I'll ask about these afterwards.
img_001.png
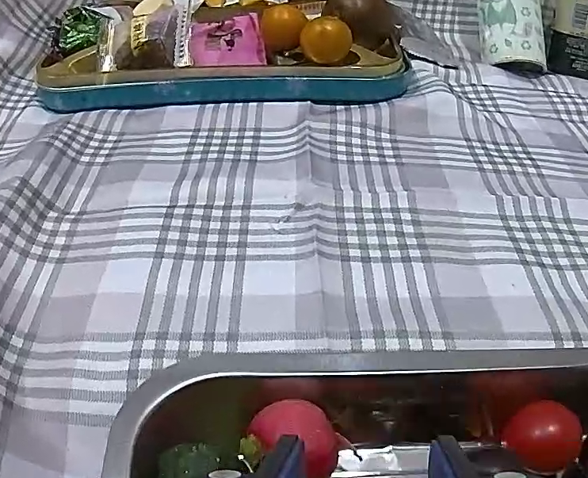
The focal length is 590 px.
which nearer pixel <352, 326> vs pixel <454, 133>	Pixel <352, 326>.
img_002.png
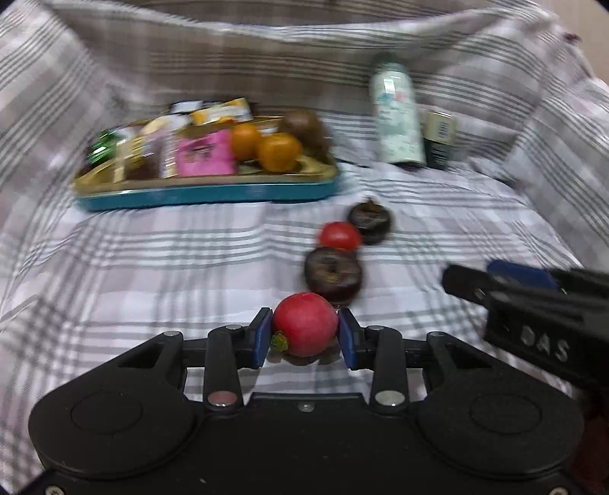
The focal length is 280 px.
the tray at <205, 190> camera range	25 centimeters.
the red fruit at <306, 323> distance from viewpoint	14 centimeters.
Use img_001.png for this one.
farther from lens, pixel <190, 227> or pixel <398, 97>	Pixel <398, 97>.
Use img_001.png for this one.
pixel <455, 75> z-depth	51 centimeters.
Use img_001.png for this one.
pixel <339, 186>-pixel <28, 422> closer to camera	Pixel <28, 422>.
